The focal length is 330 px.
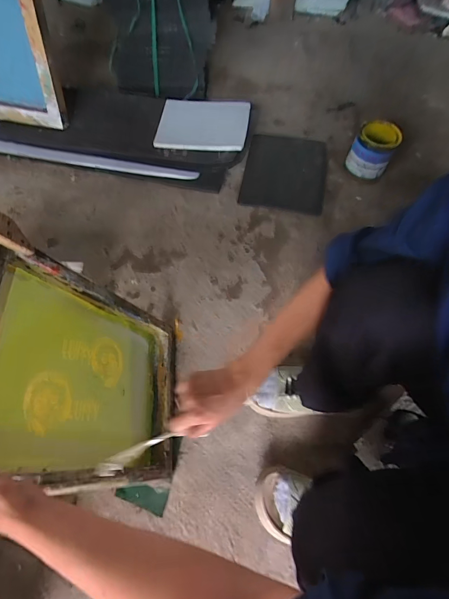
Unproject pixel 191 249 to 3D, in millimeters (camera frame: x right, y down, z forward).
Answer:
(-84, -128, 838)

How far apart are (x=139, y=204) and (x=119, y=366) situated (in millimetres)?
505

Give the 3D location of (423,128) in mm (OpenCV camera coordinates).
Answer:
(701, -600, 1157)

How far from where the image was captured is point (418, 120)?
1178mm

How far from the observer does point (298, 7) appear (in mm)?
1512

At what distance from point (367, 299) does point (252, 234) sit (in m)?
0.56

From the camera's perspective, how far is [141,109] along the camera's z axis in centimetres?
102.7

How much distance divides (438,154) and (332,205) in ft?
1.58

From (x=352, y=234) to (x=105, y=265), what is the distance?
25.75 inches

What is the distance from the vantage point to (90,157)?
902 millimetres

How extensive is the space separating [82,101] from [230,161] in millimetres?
509

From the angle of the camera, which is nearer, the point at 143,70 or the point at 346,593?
the point at 346,593

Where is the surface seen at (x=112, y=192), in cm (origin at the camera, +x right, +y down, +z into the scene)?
(-31.1, -29.7, 91.2)

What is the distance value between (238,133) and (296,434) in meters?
1.01

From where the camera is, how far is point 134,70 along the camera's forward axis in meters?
1.09

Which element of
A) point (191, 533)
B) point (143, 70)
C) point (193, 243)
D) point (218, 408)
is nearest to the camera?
point (218, 408)

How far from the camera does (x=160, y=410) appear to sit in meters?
0.63

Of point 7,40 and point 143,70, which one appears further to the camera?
point 143,70

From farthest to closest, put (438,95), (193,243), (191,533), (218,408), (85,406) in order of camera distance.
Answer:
(438,95), (193,243), (191,533), (85,406), (218,408)

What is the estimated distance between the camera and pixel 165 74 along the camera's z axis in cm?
110.2

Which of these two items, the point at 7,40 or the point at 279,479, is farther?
the point at 7,40

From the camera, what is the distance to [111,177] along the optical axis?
918mm

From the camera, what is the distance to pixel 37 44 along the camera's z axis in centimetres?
80.4
